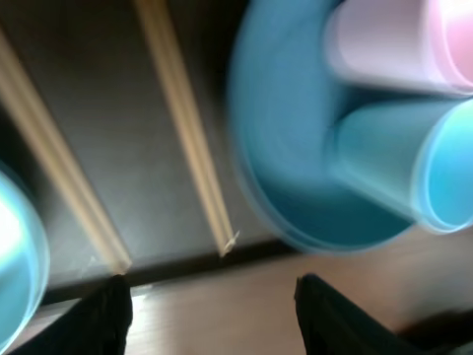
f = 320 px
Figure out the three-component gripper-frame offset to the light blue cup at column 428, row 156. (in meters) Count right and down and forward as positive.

[+0.111, -0.011, +0.078]

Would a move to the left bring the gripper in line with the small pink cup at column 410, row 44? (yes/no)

no

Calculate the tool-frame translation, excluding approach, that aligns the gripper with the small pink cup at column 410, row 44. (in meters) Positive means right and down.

[+0.100, -0.062]

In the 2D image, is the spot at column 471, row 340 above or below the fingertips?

below

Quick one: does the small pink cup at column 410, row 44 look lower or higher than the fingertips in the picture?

higher

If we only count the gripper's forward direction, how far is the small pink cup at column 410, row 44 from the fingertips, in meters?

0.099

